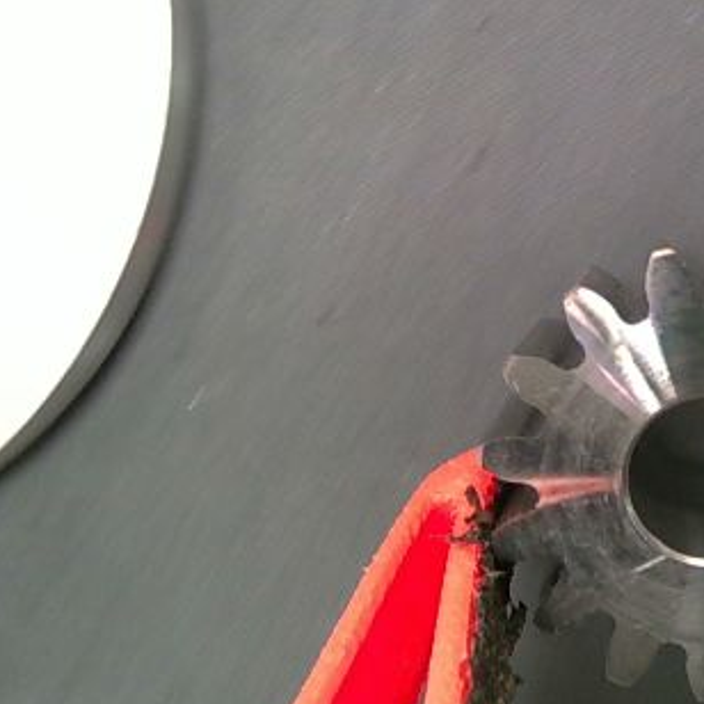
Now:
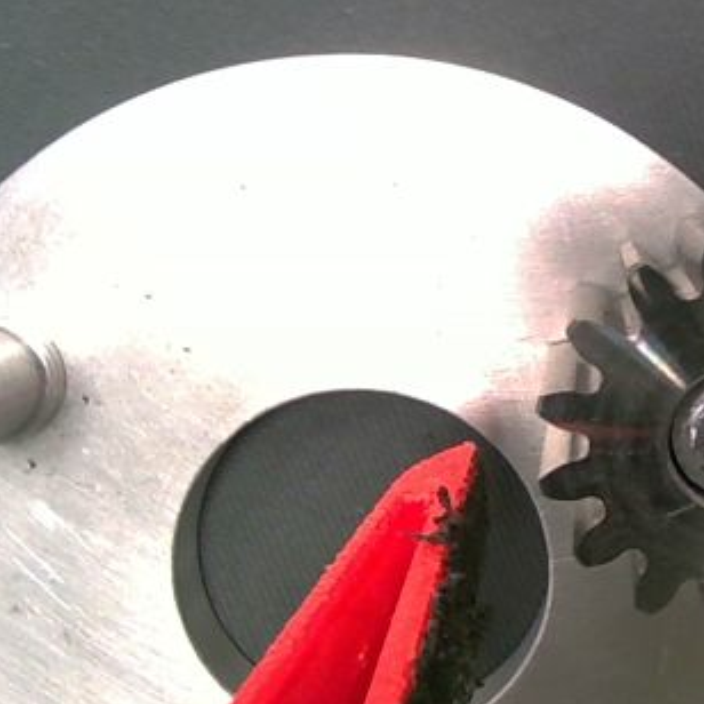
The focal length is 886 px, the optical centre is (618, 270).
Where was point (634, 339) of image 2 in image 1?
moved
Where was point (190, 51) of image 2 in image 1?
out of view
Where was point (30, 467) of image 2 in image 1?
out of view
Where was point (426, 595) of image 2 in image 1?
on the gripper
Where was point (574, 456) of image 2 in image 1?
on the gripper
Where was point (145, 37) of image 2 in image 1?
out of view
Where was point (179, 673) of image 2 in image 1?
out of view
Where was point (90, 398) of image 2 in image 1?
out of view
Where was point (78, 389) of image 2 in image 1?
out of view
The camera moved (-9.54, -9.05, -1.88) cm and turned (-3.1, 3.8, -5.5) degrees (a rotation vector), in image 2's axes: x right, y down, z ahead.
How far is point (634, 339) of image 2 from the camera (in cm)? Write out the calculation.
Match in image 1: it moved, so can't triangulate
Depth by eye ≈ 8.7 cm
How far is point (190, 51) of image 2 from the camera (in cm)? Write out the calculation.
Match in image 1: out of view, so can't triangulate
Depth by eye ≈ 11.5 cm
